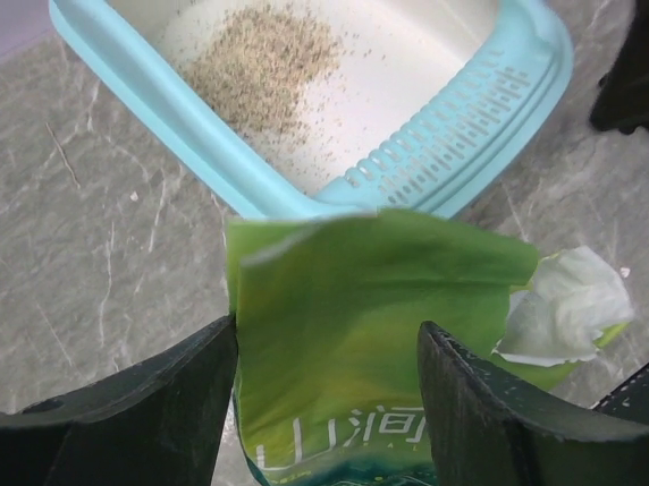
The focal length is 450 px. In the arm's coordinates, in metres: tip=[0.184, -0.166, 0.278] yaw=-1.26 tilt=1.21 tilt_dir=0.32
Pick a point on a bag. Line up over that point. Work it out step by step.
Bag: pixel (347, 272)
Spot straight below the gripper: (353, 390)
Offset right in the picture: about 0.006 m
Offset up in the picture: about 0.019 m
Picture right, in the arm's axes = (cos(yaw), sin(yaw)) = (cos(-1.26), sin(-1.26)) = (0.306, -0.952)
Picture up, in the arm's axes = (-sin(yaw), cos(yaw)) = (0.952, 0.306)
Move = offset right * picture right + offset up * picture up = 0.006 * (0.306, -0.952) + 0.019 * (0.952, 0.306) = (0.020, 0.000) m
New position = tip + move = (0.184, -0.166) + (0.020, 0.000) = (0.204, -0.166) m
Length of the move = sqrt(0.020^2 + 0.000^2) = 0.02000 m
Already lined up (within 0.02 m)? 0.02000 >= 0.02, so no
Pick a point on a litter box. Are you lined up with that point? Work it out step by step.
Litter box: pixel (133, 91)
Spot straight below the gripper: (353, 390)
Offset right in the picture: about -0.195 m
Offset up in the picture: about 0.250 m
Picture right, in the arm's axes = (cos(yaw), sin(yaw)) = (cos(-1.26), sin(-1.26)) = (0.306, -0.952)
Picture up, in the arm's axes = (-sin(yaw), cos(yaw)) = (0.952, 0.306)
Move = offset right * picture right + offset up * picture up = -0.195 * (0.306, -0.952) + 0.250 * (0.952, 0.306) = (0.178, 0.262) m
New position = tip + move = (0.184, -0.166) + (0.178, 0.262) = (0.362, 0.096) m
Length of the move = sqrt(0.178^2 + 0.262^2) = 0.317 m
Lined up (within 0.02 m)? 0.317 >= 0.02, so no
